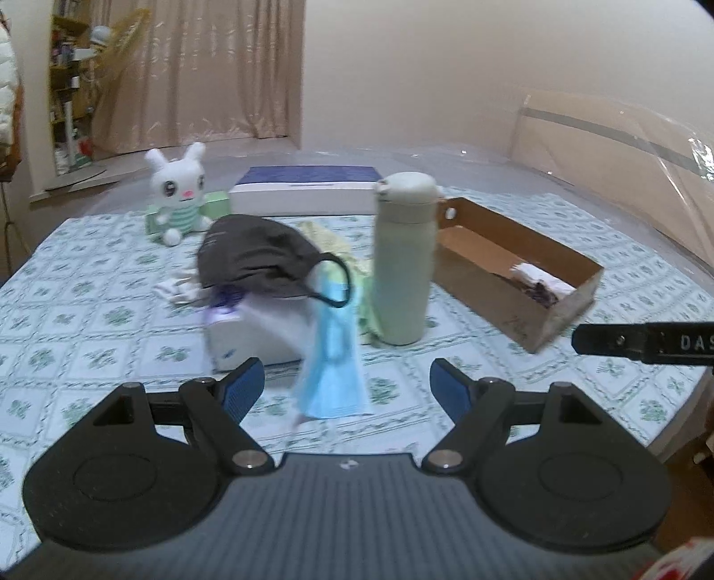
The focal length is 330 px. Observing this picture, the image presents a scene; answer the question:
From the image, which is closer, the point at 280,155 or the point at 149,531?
the point at 149,531

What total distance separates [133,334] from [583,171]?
171.2 cm

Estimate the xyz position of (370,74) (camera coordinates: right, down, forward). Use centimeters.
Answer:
(10.3, -94.0, 129.3)

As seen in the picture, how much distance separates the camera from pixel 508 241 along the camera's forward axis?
1.859 ft

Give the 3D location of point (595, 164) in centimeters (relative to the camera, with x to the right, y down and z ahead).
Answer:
(111.8, -53.0, 112.6)

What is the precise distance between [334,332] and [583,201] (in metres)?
1.213

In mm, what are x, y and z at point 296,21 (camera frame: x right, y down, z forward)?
(-246, -1259, 1231)

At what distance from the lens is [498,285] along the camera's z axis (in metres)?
0.369

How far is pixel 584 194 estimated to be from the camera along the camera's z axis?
1145 mm

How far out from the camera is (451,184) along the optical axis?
38.00 inches

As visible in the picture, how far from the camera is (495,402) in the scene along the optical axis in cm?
8.1

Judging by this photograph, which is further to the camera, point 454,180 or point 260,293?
point 454,180

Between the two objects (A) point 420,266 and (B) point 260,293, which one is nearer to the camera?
(B) point 260,293

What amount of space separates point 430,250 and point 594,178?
139.7 centimetres

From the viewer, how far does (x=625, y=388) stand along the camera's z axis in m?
0.277

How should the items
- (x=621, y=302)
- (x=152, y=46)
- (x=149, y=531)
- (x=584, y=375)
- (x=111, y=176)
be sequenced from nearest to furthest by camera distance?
1. (x=149, y=531)
2. (x=584, y=375)
3. (x=621, y=302)
4. (x=111, y=176)
5. (x=152, y=46)

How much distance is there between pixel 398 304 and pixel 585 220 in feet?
2.873

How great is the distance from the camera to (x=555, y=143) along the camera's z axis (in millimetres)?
1347

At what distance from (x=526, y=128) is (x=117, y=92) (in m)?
2.510

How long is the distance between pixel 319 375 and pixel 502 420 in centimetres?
24.3

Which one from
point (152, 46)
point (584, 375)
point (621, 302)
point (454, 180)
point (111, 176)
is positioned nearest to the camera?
point (584, 375)

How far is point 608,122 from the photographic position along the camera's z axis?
1008 mm

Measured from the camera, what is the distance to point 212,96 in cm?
174.3
